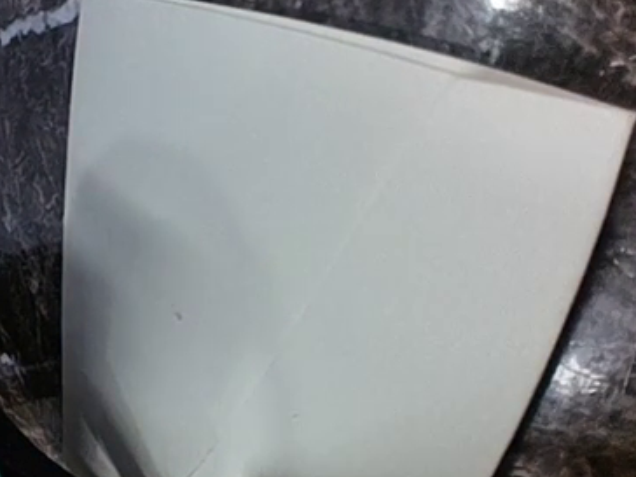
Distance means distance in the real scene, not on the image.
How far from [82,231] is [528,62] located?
0.341 ft

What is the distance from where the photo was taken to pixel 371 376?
0.07m

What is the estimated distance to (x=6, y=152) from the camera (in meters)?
0.16

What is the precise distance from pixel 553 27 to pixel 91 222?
10.2 centimetres

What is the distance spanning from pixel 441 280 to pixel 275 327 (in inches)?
1.16

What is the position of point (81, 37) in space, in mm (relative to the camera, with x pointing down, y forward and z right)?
(-44, 118, -51)

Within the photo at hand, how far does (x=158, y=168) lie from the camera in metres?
0.10

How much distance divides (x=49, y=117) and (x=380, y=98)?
0.327ft

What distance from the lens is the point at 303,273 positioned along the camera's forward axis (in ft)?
0.27

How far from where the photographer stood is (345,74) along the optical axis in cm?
7.2

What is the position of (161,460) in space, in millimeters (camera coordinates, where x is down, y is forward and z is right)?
(47, 118, -32)

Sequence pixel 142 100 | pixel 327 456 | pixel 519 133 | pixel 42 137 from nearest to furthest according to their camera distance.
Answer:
pixel 519 133
pixel 327 456
pixel 142 100
pixel 42 137

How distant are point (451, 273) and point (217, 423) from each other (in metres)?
0.06

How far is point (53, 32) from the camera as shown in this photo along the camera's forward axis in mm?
128

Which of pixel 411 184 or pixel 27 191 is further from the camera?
pixel 27 191

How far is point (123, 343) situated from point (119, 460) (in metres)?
0.03

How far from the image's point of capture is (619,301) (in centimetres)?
5.4

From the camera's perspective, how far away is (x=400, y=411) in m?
0.07

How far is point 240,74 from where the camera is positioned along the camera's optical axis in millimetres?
85

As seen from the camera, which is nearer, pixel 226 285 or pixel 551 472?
pixel 551 472

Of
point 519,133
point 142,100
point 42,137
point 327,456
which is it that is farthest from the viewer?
point 42,137

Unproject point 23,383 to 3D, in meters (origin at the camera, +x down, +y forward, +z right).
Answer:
(0.050, 0.182, -0.099)

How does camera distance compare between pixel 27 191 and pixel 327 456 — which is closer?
pixel 327 456
